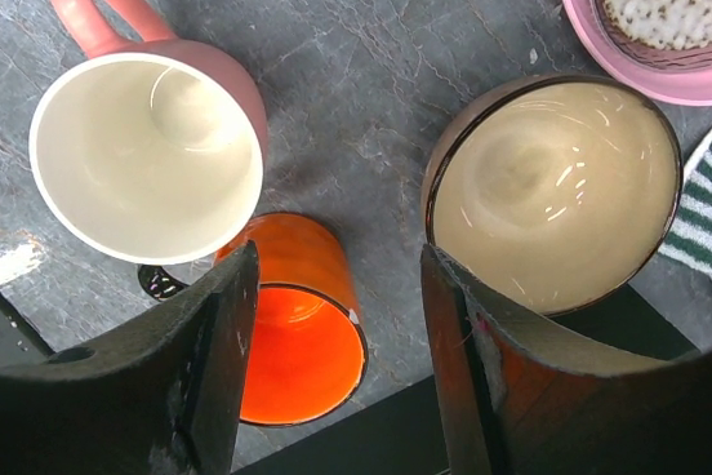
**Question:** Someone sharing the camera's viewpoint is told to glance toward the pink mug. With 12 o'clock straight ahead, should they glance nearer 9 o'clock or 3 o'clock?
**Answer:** 9 o'clock

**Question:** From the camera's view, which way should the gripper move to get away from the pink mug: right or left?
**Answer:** right

